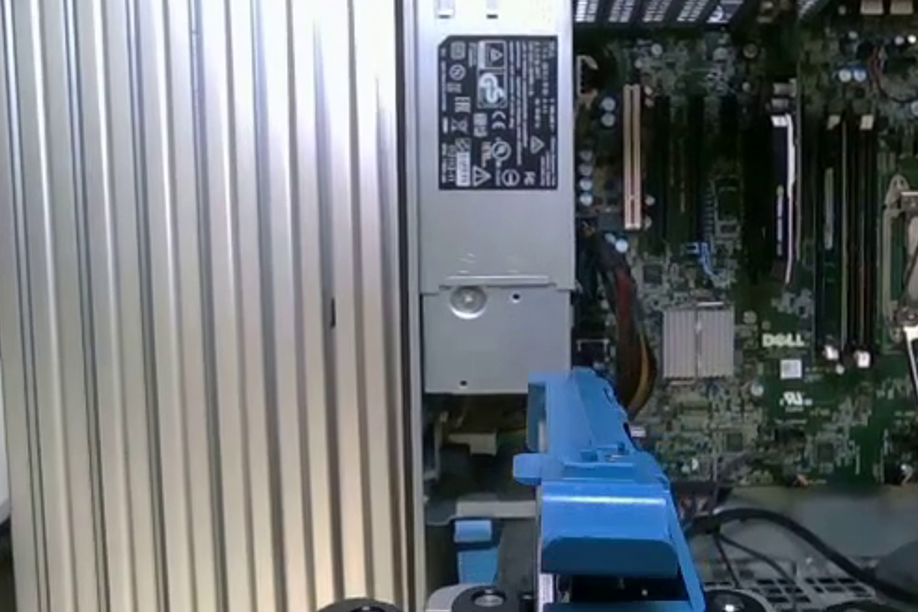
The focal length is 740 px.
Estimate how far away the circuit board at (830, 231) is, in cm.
46.5
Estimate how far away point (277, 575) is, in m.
0.501
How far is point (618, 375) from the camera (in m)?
0.404
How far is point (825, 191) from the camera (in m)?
0.446
